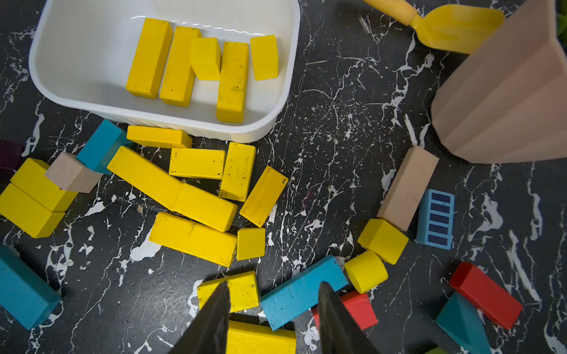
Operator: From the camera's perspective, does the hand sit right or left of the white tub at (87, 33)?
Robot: right
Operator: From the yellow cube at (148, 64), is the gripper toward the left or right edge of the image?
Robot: right
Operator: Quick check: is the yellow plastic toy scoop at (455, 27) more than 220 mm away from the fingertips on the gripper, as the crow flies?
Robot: Yes
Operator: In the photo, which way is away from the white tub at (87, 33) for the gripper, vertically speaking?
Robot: down
